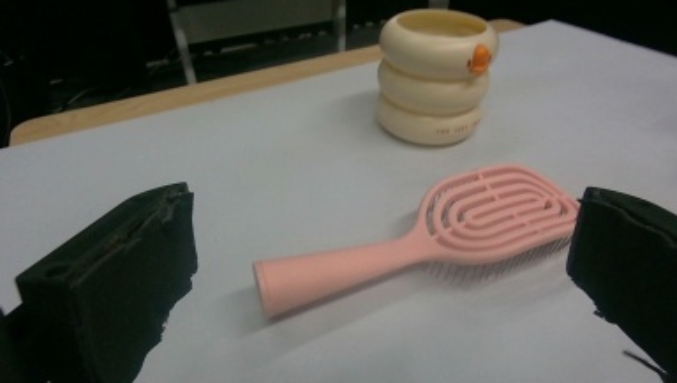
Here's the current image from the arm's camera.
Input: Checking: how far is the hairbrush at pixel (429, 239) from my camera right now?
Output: 23.5 centimeters.
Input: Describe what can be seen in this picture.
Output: A pink hairbrush lies on a white tabletop between two dark gripper fingers, with a cream ringed cup with an orange beak-like detail behind it.
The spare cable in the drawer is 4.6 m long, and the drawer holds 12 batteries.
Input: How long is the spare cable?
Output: 4.6 m
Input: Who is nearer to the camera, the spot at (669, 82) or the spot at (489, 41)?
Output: The spot at (489, 41).
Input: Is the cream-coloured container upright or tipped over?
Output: Upright
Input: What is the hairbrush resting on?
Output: A white tabletop
